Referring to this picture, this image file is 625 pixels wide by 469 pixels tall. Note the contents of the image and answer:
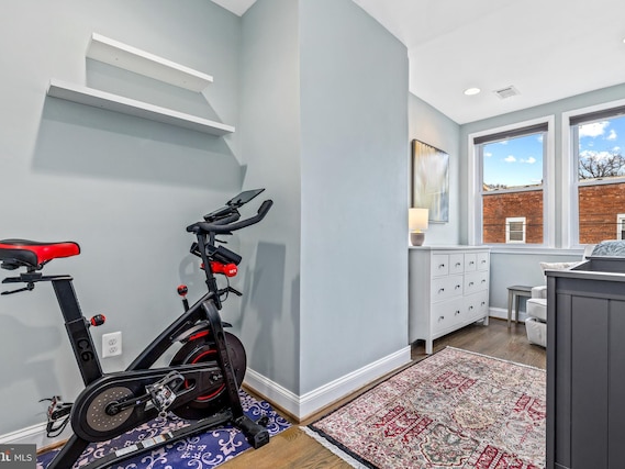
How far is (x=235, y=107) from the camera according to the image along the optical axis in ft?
7.46

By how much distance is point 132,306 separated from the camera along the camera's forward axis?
180 cm

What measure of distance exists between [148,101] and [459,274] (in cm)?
299

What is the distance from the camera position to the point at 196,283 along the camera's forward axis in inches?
81.1

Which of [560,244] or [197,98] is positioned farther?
[560,244]

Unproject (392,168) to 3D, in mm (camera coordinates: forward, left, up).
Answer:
(2525, -616, 506)

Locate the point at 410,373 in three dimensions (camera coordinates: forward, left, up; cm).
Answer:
(237, -71, -101)

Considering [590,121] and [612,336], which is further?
[590,121]

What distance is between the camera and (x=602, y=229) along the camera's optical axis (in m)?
3.48

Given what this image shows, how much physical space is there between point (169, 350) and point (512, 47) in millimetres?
3468

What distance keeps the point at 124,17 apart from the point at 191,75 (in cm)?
45

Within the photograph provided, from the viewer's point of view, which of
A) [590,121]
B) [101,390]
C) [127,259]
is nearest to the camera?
[101,390]

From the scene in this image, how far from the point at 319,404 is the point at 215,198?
142 centimetres

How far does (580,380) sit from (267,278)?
1532 millimetres

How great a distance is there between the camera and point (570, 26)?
8.16 ft

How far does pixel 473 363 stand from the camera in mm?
2588

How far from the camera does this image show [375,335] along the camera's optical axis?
92.1 inches

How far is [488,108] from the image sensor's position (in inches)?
155

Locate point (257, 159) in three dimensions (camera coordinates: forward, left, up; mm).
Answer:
(2138, 358, 486)

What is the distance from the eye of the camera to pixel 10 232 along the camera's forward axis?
146cm

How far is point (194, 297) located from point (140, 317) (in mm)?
329

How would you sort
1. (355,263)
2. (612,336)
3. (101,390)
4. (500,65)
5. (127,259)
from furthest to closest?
(500,65) > (355,263) > (127,259) > (101,390) > (612,336)

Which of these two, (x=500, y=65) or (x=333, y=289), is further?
(x=500, y=65)
